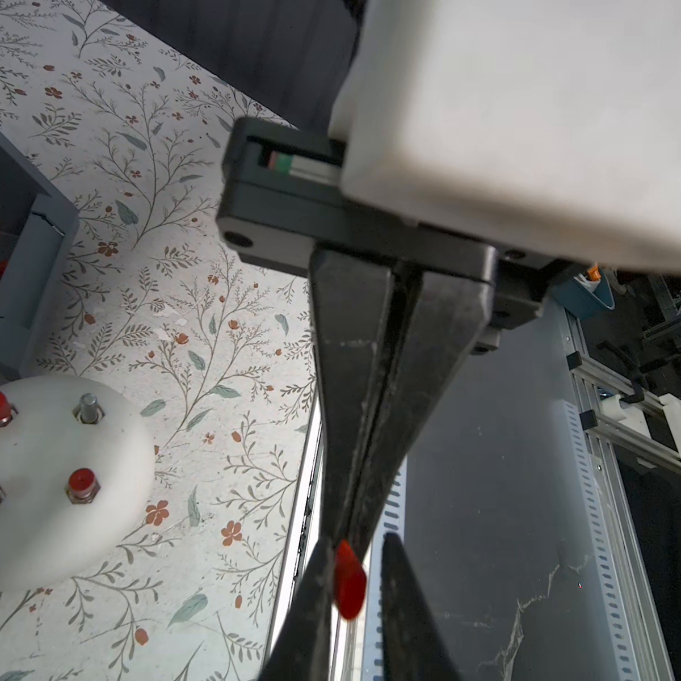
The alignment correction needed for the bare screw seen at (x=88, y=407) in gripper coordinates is 14.8 centimetres left and 4.1 centimetres down.
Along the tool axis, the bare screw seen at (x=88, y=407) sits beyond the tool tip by 11.3 centimetres.
